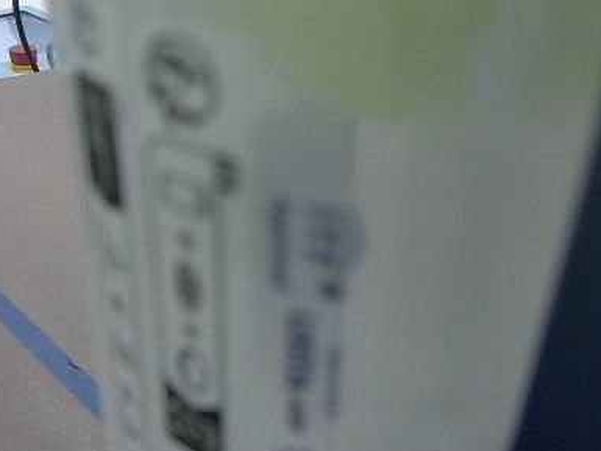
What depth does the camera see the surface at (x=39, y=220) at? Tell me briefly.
It's 38.4 cm away.
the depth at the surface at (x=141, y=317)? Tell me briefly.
It's 7.4 cm away.
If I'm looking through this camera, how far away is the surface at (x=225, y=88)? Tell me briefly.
I'd say 6.1 cm.
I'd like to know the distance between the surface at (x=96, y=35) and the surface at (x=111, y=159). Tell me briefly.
They're about 1.2 cm apart.
